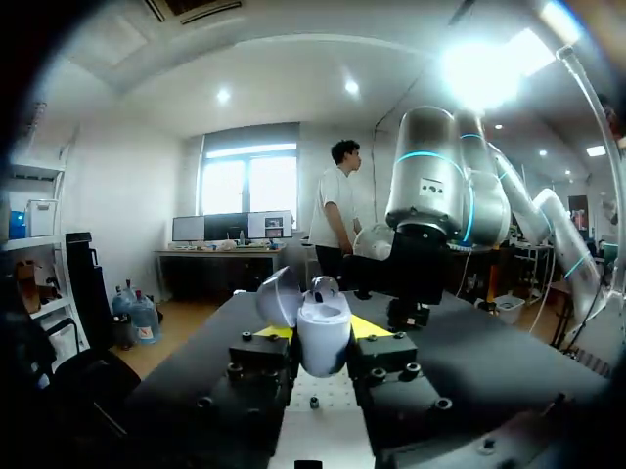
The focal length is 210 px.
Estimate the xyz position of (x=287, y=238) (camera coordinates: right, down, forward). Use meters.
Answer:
(-0.454, -0.004, 2.641)

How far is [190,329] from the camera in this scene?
1561 millimetres

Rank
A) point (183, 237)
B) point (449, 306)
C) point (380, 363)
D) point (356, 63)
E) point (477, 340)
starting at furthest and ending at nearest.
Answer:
point (183, 237) > point (356, 63) > point (449, 306) > point (477, 340) > point (380, 363)

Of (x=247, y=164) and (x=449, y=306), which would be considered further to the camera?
(x=247, y=164)

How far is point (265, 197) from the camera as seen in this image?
2863 mm

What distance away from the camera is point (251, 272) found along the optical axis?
84.75 inches

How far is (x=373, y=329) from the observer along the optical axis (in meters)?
0.094

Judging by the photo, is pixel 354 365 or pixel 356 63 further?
pixel 356 63

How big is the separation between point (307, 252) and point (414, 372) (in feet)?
7.712

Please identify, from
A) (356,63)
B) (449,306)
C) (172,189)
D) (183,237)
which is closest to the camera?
(449,306)

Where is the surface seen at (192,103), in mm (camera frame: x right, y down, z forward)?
(-1596, -1674, 1733)

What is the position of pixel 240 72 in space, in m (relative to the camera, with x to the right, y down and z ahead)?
(-0.838, -1.700, 1.460)

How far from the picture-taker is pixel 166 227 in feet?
7.607

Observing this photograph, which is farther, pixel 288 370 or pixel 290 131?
pixel 290 131

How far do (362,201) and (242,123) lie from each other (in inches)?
83.03

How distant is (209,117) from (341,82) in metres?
1.803

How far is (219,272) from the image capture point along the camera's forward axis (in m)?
2.766

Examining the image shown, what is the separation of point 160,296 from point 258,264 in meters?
1.582

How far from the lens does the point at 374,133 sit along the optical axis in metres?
2.773

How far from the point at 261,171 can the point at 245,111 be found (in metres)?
0.938

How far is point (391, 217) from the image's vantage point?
0.744ft

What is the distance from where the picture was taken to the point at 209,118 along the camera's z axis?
218.4cm

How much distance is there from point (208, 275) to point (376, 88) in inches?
134.53
